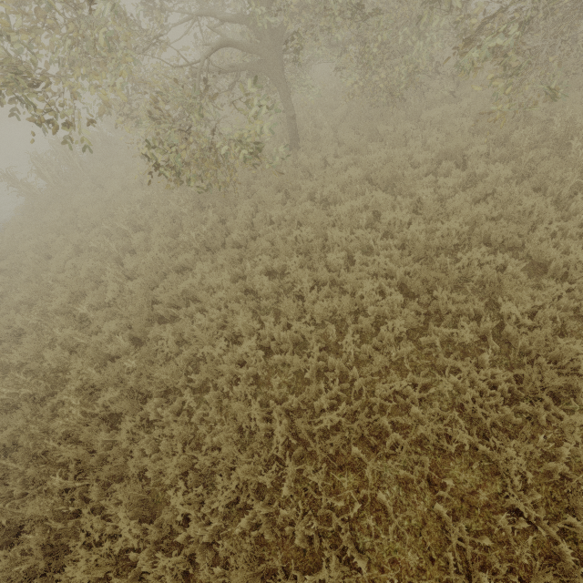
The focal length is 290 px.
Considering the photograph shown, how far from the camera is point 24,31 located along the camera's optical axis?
4.17m

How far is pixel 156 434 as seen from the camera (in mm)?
5691

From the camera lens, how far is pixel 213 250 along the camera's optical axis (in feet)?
28.7

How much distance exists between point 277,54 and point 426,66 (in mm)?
4312

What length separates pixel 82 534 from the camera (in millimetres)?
4586

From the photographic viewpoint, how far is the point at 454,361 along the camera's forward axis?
16.0 feet

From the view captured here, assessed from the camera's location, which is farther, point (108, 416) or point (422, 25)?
point (422, 25)

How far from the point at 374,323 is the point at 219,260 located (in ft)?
14.1

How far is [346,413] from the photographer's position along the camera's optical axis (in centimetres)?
506

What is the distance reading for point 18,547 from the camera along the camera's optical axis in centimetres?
461

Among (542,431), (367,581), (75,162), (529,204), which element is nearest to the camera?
(367,581)

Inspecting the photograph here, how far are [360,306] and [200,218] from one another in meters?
6.08

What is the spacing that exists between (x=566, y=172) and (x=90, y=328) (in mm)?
11977

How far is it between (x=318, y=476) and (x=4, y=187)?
25.6 m

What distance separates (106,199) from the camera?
1227cm

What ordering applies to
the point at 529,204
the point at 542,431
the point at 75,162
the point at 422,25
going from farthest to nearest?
the point at 75,162 → the point at 422,25 → the point at 529,204 → the point at 542,431

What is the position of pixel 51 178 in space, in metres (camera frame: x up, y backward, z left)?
(5.23, -13.45, 11.07)

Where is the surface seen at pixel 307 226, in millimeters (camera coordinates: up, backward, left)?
(1701, -7613, -416)

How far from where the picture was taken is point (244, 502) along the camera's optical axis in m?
4.64

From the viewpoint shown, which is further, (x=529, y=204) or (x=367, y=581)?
(x=529, y=204)

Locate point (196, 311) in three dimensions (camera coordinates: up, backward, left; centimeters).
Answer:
(-51, -725, 237)

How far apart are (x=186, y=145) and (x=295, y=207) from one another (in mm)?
3269

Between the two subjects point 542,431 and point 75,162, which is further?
point 75,162
